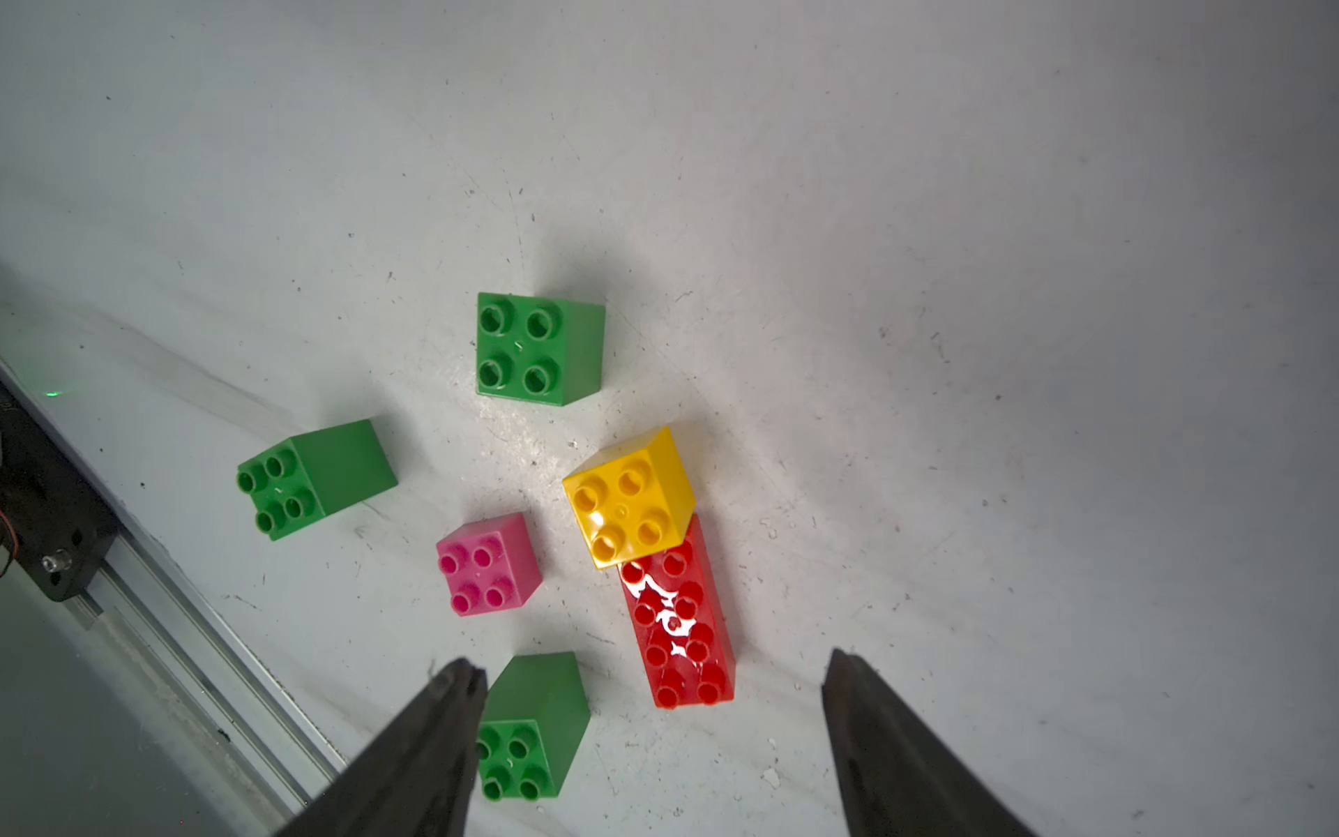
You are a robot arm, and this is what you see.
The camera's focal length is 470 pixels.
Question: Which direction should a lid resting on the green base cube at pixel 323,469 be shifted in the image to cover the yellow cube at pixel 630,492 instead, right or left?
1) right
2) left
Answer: 1)

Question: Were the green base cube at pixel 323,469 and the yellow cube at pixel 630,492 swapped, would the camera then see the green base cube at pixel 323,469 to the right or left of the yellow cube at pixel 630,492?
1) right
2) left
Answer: 1)

